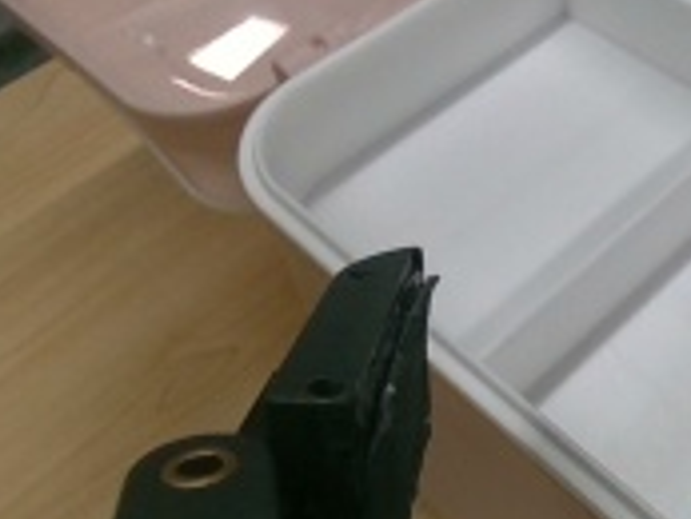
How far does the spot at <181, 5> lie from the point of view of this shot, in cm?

29.8 centimetres, roughly.

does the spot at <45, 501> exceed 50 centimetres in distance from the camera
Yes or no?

no

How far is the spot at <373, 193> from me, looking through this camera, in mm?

That's 205 millimetres.

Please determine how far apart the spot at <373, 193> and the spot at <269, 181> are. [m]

Approximately 0.035 metres.

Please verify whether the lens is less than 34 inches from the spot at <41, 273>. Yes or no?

yes

